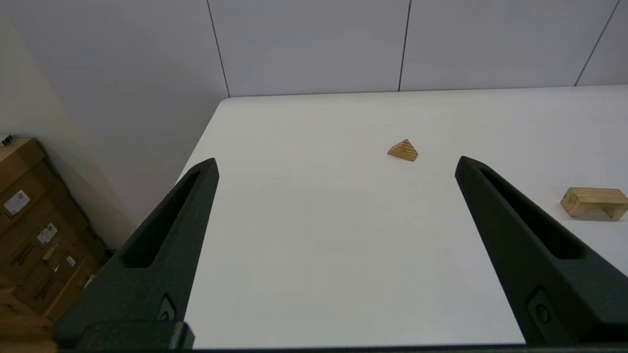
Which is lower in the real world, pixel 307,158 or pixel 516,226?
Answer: Pixel 307,158.
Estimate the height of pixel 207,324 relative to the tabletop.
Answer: 0.0 in.
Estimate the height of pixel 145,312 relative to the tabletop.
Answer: 10.3 in.
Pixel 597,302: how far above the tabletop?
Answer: 10.3 in.
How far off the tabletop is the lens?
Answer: 12.8 in.
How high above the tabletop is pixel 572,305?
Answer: 10.2 in.
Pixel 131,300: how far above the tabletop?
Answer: 10.4 in.
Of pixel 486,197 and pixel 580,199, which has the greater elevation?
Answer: Pixel 486,197.
